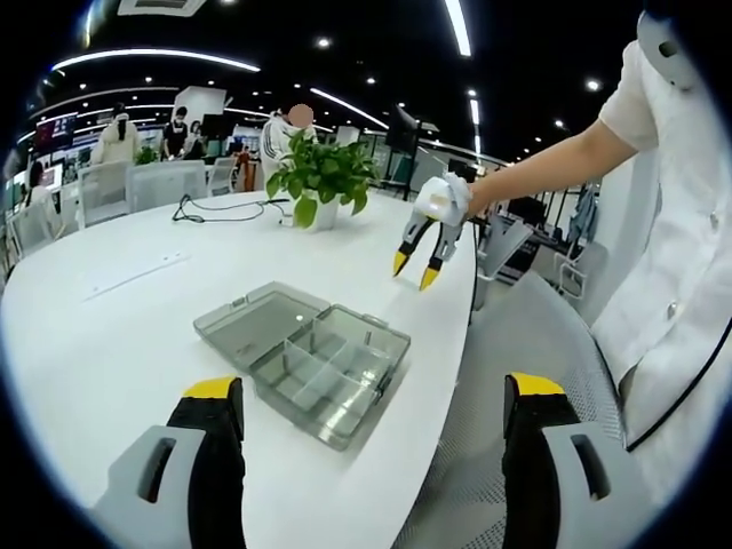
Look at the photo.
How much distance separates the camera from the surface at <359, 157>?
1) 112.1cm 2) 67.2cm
2) 67.2cm
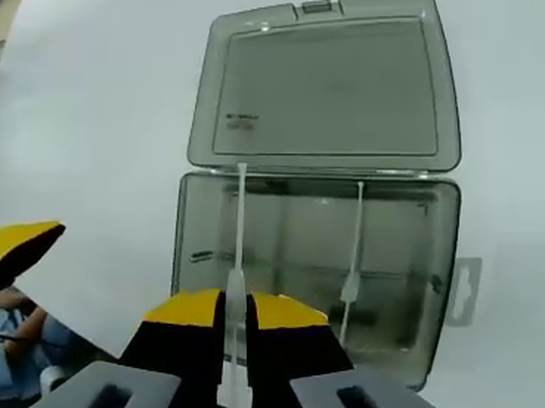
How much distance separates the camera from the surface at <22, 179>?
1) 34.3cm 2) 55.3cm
1) 34.3cm
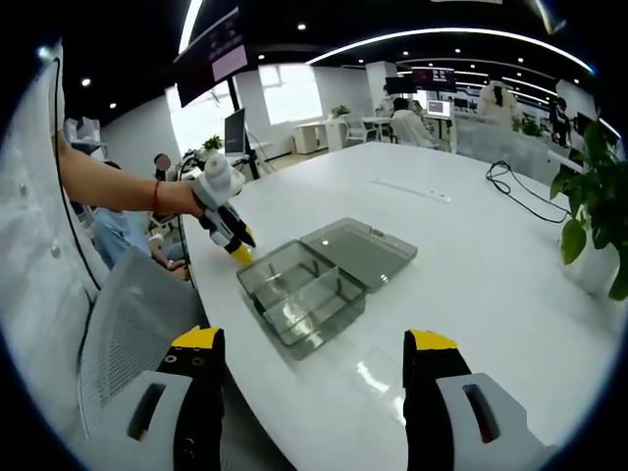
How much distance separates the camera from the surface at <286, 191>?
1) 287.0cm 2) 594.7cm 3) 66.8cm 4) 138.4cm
3) 66.8cm
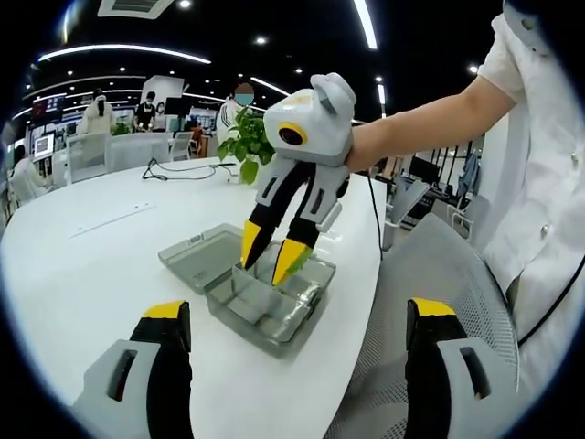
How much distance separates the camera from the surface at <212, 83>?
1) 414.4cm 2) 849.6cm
1) 414.4cm
